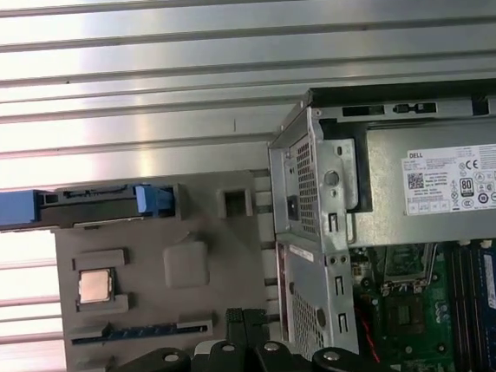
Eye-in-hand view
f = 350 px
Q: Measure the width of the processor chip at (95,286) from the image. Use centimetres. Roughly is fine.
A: approx. 3 cm
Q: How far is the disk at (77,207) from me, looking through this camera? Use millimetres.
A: approx. 221 mm
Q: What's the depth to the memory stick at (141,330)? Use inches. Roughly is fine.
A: approx. 14 in
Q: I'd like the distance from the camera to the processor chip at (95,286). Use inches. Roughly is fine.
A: approx. 14 in
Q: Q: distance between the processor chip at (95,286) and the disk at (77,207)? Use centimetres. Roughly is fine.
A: approx. 16 cm
